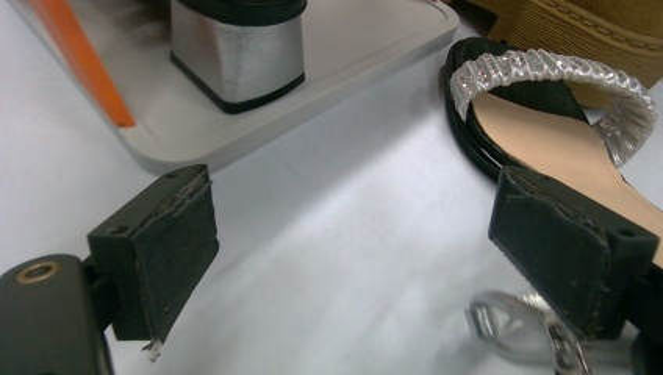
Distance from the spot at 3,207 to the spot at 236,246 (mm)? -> Roughly 84 mm in a straight line.
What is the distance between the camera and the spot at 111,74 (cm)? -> Estimated at 15.6 cm.
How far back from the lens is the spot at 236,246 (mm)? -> About 132 mm.
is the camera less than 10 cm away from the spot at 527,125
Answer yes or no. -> no
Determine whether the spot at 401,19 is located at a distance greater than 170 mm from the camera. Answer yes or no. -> yes
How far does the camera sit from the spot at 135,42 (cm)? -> About 17.0 cm from the camera.
